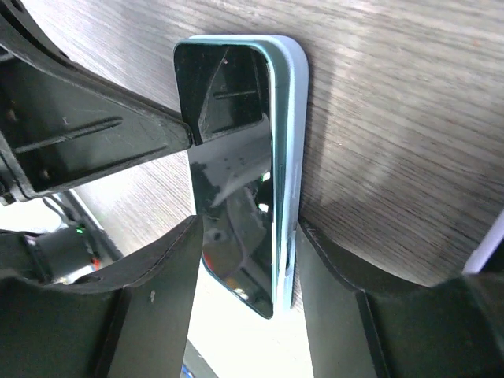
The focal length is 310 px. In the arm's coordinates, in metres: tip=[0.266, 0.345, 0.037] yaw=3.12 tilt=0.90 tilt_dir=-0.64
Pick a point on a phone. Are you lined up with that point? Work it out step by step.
Phone: pixel (242, 84)
Going straight down, the gripper lands at: (254, 222)
Gap right in the image ≈ -0.004 m
Gap up in the image ≈ 0.065 m
Image right, in the arm's axes = (cos(yaw), sin(yaw)) = (cos(3.12), sin(3.12)) = (-1.000, 0.022)
Image up, in the arm's axes = (-sin(yaw), cos(yaw)) = (-0.022, -1.000)
Move = gap right × image right + gap up × image up = -0.004 × (-1.000, 0.022) + 0.065 × (-0.022, -1.000) = (0.003, -0.065) m
Target = tip + move = (0.266, 0.345) + (0.003, -0.065) = (0.269, 0.280) m
Length of the move = √(0.003² + (-0.065)²) = 0.065 m
Lined up (within 0.02 m)? 0.065 ≥ 0.02, so no
